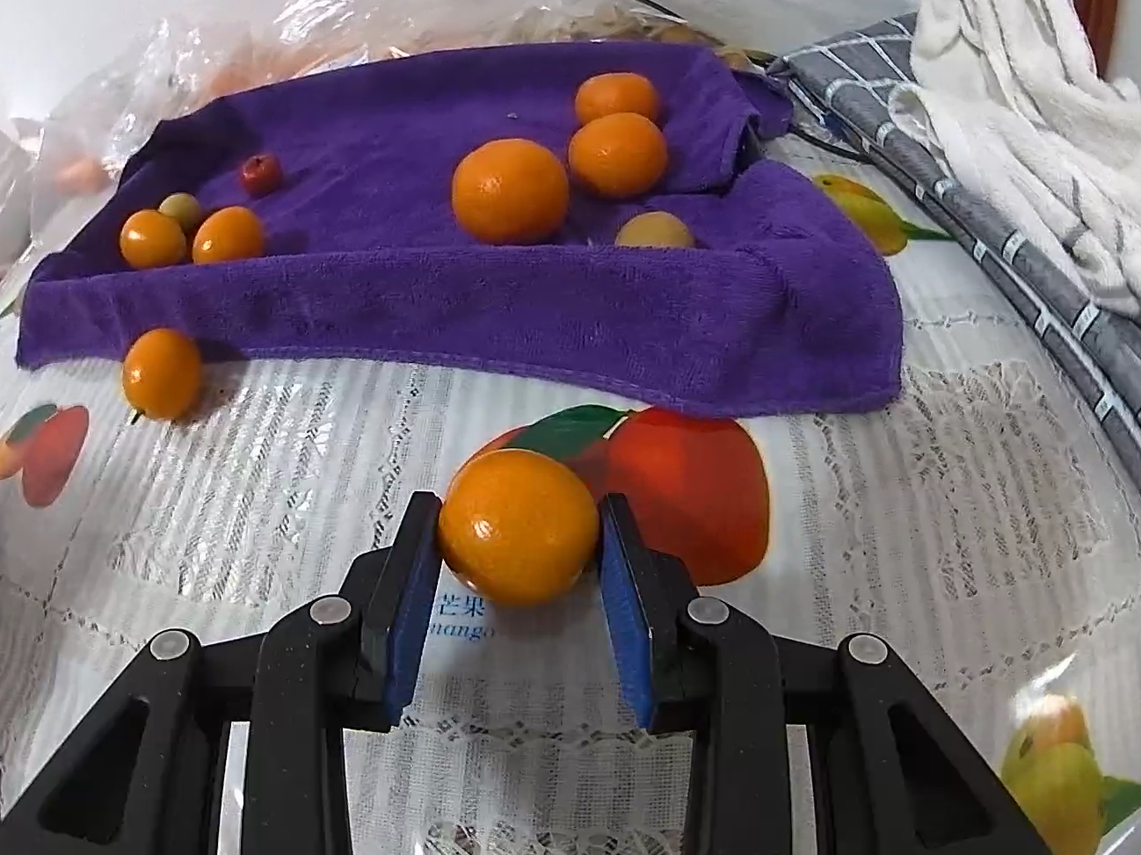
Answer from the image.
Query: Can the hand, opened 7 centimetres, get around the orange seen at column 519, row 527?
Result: Yes
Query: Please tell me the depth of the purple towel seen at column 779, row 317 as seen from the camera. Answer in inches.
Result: 5.1 inches, roughly.
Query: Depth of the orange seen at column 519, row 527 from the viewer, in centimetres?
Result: Estimated at 10.1 centimetres.
